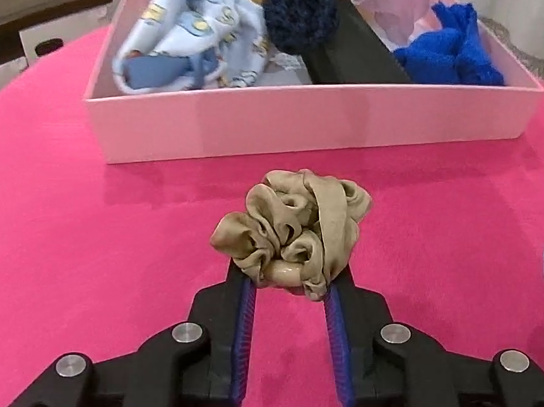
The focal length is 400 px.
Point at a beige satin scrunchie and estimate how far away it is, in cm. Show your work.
Pixel: (295, 232)
Endpoints: (264, 286), (311, 172)
Apparent size = √((311 - 264)² + (286 - 172)²) = 123 px
Physical size ≈ 3.5 cm
Distance = focal length × physical size / apparent size = 400 × 3.5 / 123 = 11.4 cm
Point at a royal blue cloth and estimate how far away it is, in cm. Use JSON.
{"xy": [452, 46], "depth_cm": 27.2}
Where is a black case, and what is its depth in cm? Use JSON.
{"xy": [351, 56], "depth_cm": 26.8}
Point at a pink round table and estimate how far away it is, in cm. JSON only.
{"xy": [33, 223], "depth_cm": 19.2}
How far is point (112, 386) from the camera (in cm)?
6.3
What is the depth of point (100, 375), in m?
0.065
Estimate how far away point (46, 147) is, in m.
0.232
